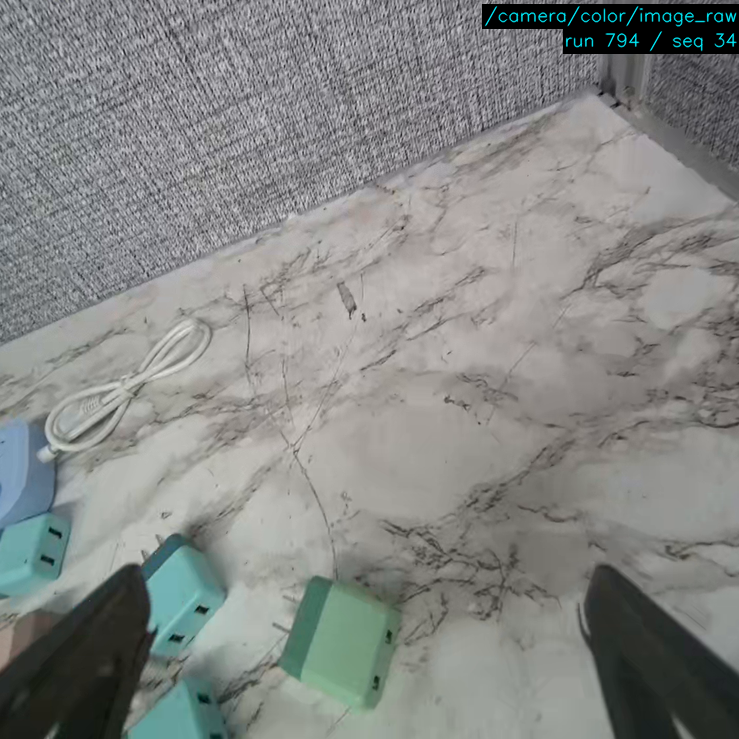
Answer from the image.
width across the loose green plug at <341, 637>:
49 mm
